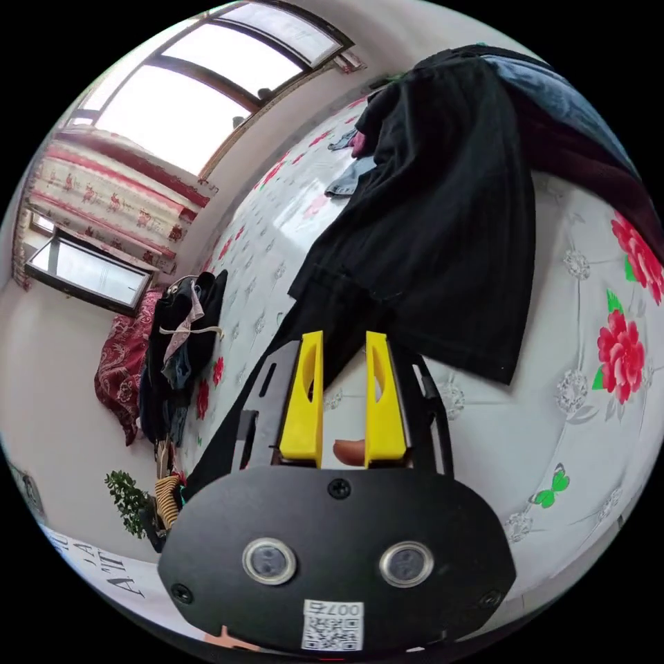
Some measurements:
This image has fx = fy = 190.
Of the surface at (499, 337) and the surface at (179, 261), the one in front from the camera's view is the surface at (499, 337).
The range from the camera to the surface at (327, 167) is 48.3 centimeters.
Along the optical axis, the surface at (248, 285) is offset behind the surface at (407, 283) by 31.7 centimeters.
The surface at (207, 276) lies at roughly 66.6 centimeters from the camera.
